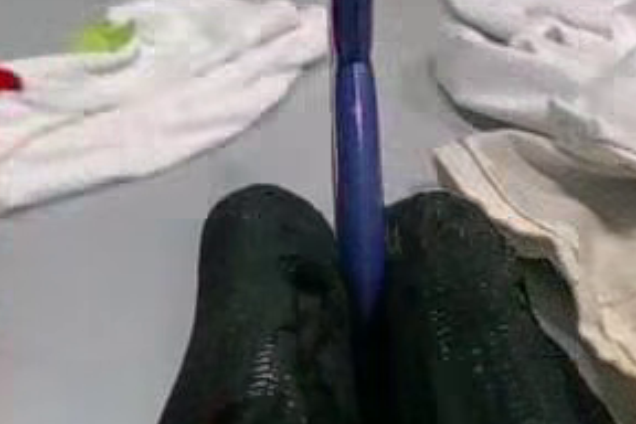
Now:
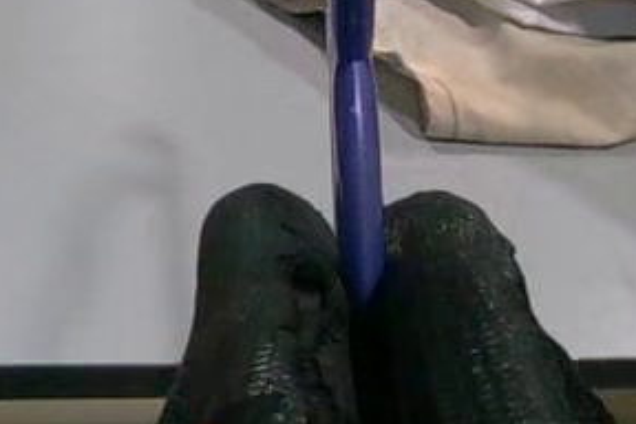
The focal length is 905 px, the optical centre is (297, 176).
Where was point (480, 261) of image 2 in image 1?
on the gripper
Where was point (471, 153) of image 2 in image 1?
out of view
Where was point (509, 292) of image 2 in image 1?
on the gripper
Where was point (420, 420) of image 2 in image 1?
on the gripper
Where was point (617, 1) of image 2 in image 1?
out of view
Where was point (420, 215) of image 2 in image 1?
on the gripper
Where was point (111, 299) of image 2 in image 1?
out of view
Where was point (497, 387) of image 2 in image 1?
on the gripper
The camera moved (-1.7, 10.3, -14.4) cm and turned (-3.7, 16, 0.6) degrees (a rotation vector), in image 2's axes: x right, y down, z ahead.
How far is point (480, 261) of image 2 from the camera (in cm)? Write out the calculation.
Match in image 1: it moves with the camera, so can't triangulate
Depth ~ 7.9 cm
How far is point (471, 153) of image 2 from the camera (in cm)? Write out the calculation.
Match in image 1: out of view, so can't triangulate
Depth ~ 42.8 cm
